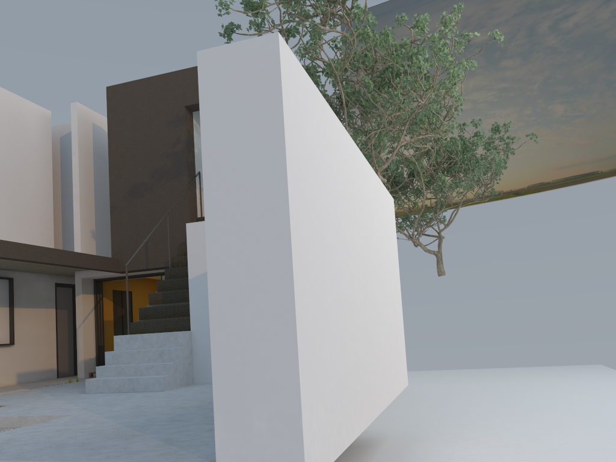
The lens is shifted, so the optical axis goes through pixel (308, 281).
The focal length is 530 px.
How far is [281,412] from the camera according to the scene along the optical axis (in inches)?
105

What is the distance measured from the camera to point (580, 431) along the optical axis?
6329mm

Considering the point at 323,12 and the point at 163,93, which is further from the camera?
the point at 163,93

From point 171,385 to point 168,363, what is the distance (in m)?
0.28

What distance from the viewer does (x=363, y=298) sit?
14.4ft

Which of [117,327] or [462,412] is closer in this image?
[462,412]

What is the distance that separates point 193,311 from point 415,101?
5.14 meters

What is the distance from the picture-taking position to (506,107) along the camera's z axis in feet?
61.9

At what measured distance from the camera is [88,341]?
36.0 feet

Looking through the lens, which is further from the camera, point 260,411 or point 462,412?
point 462,412

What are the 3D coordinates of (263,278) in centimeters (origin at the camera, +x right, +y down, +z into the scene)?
(-23, -2, 275)

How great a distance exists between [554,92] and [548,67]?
0.95 meters

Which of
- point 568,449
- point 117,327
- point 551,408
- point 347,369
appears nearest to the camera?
point 347,369

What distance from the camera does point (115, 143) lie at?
10.5 metres

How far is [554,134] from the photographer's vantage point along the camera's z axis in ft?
58.3

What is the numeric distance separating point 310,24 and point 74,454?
7.25 m

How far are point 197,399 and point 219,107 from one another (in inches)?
138

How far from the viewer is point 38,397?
6847 mm

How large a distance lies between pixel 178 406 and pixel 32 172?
8.14m

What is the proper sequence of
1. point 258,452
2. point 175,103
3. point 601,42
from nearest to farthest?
point 258,452, point 175,103, point 601,42

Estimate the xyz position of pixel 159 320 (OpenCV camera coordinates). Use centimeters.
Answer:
(-217, 58, 774)

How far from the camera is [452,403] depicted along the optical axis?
8925 mm

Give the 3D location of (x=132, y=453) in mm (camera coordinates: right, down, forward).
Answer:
(-1042, 1022, 3145)
